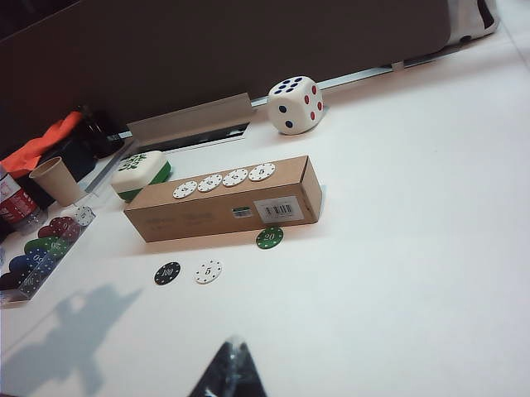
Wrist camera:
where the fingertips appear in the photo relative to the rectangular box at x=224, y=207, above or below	below
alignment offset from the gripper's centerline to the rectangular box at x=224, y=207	left: 0.062 m, down: 0.202 m
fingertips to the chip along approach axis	0.338 m
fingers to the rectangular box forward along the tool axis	0.373 m
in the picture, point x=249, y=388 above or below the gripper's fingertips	below
